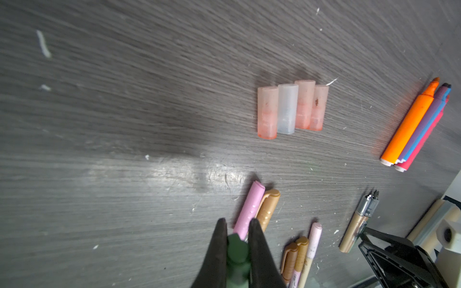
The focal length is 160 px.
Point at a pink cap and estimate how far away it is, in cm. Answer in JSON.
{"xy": [316, 230], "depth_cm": 22.0}
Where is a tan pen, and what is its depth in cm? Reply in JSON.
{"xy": [290, 253], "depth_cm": 21.2}
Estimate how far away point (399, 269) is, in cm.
24.7
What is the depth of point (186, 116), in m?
0.108
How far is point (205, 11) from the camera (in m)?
0.092
